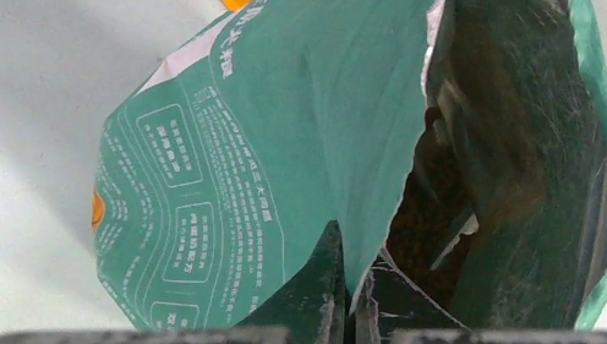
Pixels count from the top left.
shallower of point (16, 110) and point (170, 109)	Point (170, 109).
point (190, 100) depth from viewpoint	18.4 cm.
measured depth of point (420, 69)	9.3 cm.
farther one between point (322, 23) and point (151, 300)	Point (151, 300).
